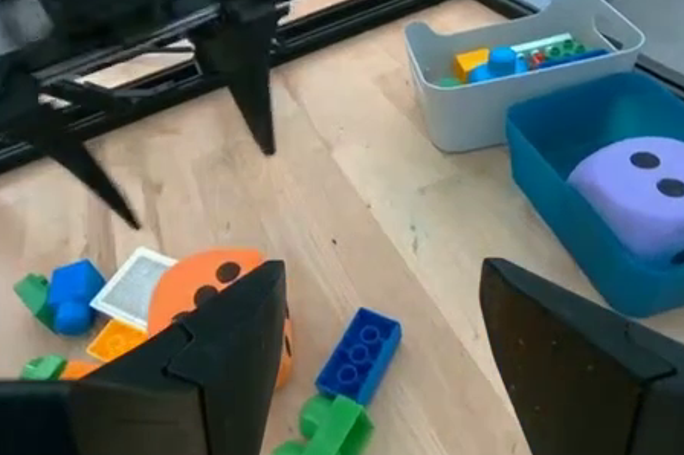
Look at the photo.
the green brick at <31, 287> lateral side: Left.
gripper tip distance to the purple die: 274mm.
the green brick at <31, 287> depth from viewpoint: 414mm.
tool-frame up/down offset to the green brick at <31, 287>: Down by 165mm.
